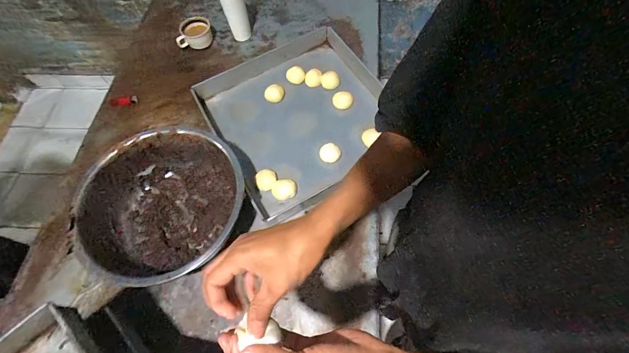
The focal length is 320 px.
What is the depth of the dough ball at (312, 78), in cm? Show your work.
Edges: (313, 68), (313, 87)
Physical span ≈ 5.5 cm
Span in the image = 87 − 68 = 19 px
Distance = focal length × physical span / span in the image = 320 × 5.5 / 19 = 92.6 cm
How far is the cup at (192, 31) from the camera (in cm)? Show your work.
Edges: (175, 39), (213, 39)
Physical span ≈ 12.0 cm
Span in the image = 213 − 175 = 38 px
Distance = focal length × physical span / span in the image = 320 × 12.0 / 38 = 101.1 cm
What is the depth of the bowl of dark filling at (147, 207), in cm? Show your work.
Edges: (71, 203), (243, 203)
Physical span ≈ 38.4 cm
Span in the image = 243 − 71 = 172 px
Distance = focal length × physical span / span in the image = 320 × 38.4 / 172 = 71.4 cm
